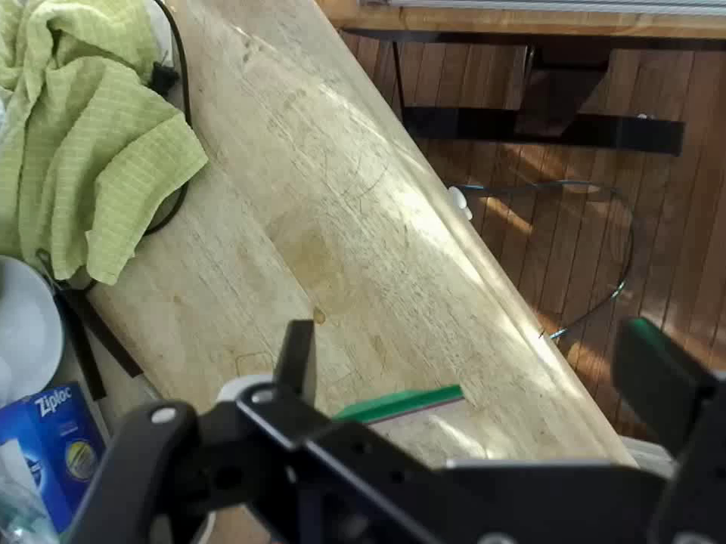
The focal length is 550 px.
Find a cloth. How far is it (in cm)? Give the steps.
Location: (99, 152)
Endpoints: (4, 123), (206, 157)
Size in pixels = √((206 - 4)² + (157 - 123)²) = 205 px
Real size ≈ 19.9 cm
Depth = focal length · real size / size in pixels = 550 · 19.9 / 205 = 53.4 cm
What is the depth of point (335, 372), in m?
0.57
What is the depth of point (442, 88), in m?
1.50
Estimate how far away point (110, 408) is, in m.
0.63
